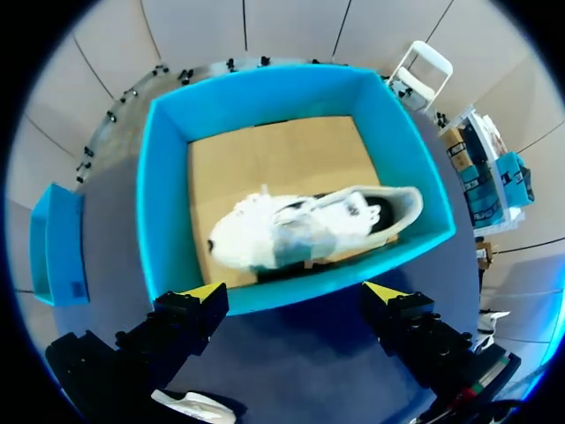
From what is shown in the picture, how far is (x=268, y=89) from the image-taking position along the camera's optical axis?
247mm

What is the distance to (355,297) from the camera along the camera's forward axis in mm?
289

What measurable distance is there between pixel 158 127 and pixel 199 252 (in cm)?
21.0

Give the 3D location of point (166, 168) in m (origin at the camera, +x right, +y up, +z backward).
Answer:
(-0.188, 0.072, -0.218)

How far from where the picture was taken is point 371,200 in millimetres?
267

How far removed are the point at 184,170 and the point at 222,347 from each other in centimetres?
32.0

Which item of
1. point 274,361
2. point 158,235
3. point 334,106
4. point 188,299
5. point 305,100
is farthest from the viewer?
point 334,106

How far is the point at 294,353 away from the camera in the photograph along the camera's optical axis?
0.259m

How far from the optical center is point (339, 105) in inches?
12.69

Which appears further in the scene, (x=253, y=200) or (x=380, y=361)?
(x=380, y=361)

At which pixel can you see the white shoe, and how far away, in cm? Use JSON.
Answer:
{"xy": [309, 225], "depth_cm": 20.5}

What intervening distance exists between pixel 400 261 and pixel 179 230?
28.6cm

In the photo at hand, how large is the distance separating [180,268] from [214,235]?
0.223 feet

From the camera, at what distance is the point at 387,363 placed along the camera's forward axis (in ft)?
0.865

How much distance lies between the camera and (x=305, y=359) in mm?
258

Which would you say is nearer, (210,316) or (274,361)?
(210,316)

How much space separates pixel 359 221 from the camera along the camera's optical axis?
194mm

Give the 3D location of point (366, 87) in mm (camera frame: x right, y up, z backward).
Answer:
(134, 243, -266)
